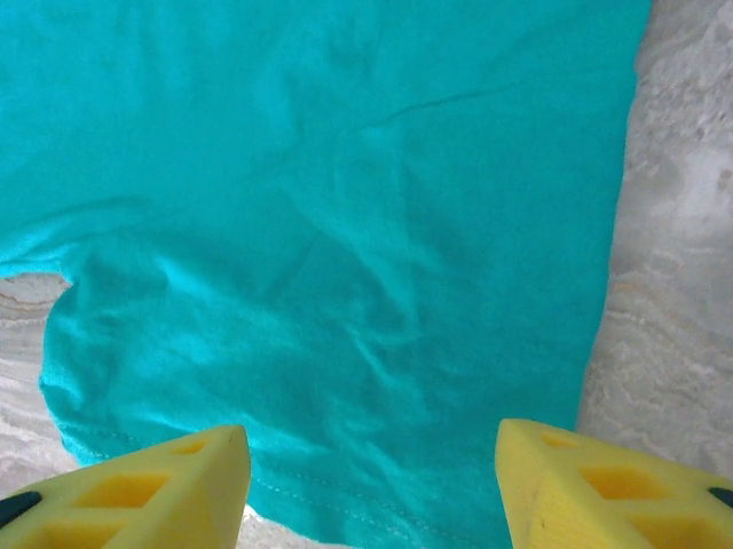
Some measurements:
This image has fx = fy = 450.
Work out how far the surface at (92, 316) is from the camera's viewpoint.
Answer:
0.149 m.
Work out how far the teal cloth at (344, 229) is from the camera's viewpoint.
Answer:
0.131 m.
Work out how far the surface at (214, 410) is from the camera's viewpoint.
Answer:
0.139 m.
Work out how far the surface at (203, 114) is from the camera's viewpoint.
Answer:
0.146 m.
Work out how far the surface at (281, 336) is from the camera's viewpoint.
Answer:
0.135 m.
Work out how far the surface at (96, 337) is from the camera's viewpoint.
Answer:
0.150 m.
